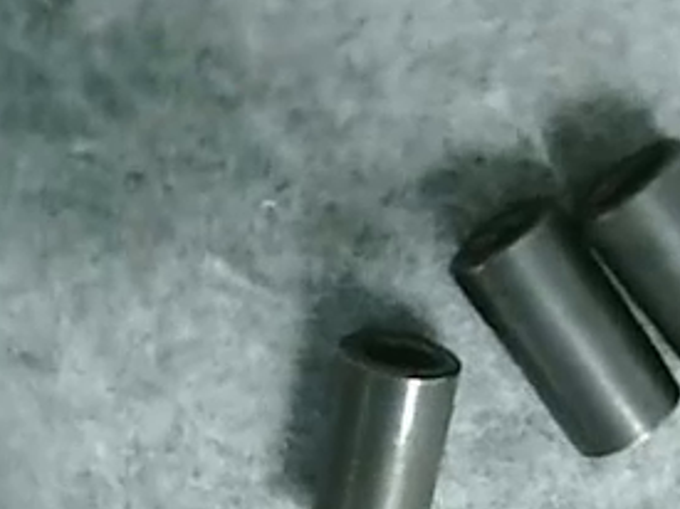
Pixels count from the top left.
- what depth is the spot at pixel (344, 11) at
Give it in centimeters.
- It's about 15.7 cm away.
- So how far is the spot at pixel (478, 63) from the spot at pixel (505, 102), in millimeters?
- Close to 7 mm.
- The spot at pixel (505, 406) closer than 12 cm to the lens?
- No.
